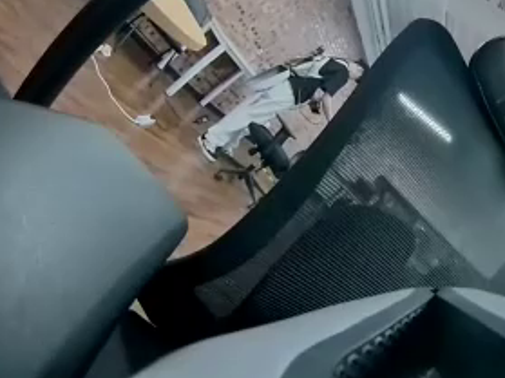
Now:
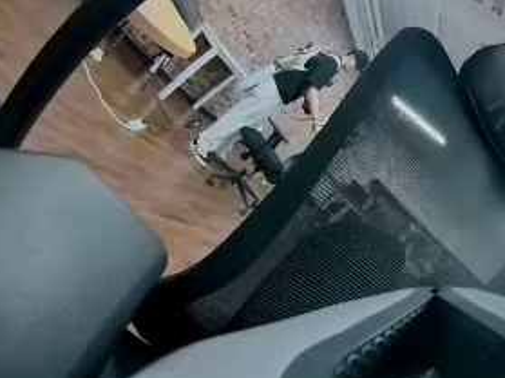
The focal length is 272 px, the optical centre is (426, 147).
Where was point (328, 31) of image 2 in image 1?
[335, 29]
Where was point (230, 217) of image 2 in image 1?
[236, 211]
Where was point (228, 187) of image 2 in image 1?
[236, 182]
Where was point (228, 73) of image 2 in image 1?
[236, 69]
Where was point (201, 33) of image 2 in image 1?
[210, 29]
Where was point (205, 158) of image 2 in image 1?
[213, 153]
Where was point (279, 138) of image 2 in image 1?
[287, 134]
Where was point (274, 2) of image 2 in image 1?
out of view
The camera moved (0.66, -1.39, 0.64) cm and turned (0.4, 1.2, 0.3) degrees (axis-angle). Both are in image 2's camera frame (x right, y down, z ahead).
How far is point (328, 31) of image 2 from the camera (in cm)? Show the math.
In image 1: (335, 29)
Lens distortion: too large to triangulate
Estimated depth ≈ 344.1 cm
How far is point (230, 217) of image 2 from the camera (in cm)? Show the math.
In image 1: (236, 211)
Lens distortion: too large to triangulate
Estimated depth ≈ 169.1 cm
